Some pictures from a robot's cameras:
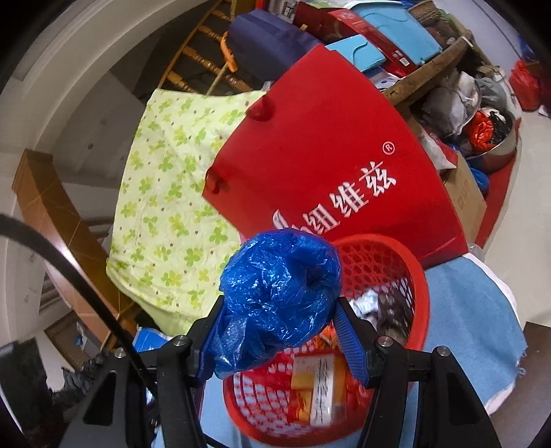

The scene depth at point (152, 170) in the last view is 107.1 centimetres.
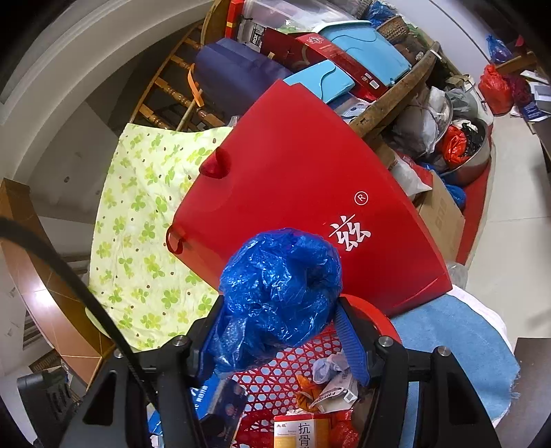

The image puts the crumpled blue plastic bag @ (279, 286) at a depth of 9.3 centimetres.
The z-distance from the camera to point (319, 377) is 23.1 centimetres.
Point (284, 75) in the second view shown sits 50.5 centimetres from the camera.
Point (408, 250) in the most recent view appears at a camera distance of 20.3 centimetres.
